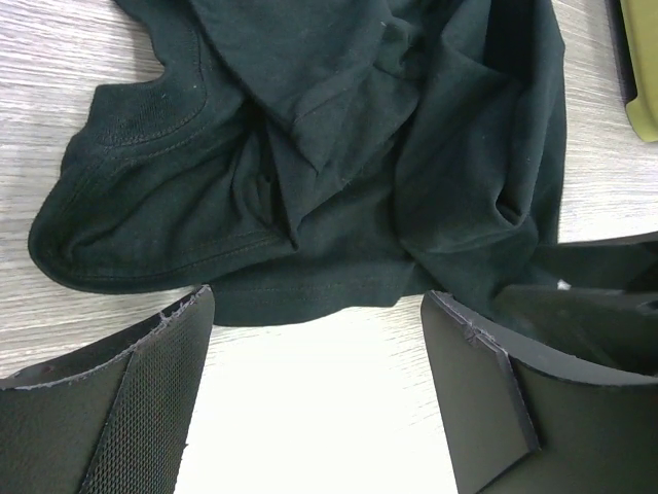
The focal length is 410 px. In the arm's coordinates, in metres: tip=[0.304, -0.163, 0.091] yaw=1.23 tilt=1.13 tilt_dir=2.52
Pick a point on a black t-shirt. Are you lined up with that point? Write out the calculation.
Black t-shirt: at (411, 154)
Where the gripper would land, going straight down: (254, 304)
Error right in the picture ~ 0.087 m
Error up in the picture ~ 0.090 m
Picture right, in the arm's axes = (cos(yaw), sin(yaw)) = (cos(1.23), sin(1.23)) = (0.334, 0.942)
Picture up, in the arm's axes = (-sin(yaw), cos(yaw)) = (-0.942, 0.334)
Move = error right * picture right + error up * picture up = 0.087 * (0.334, 0.942) + 0.090 * (-0.942, 0.334) = (-0.056, 0.112) m
Goal = tip + move = (0.304, -0.163) + (-0.056, 0.112) = (0.248, -0.051) m
Distance to move = sqrt((-0.056)**2 + 0.112**2) = 0.125 m
Lined up (within 0.02 m)? 0.125 >= 0.02, so no
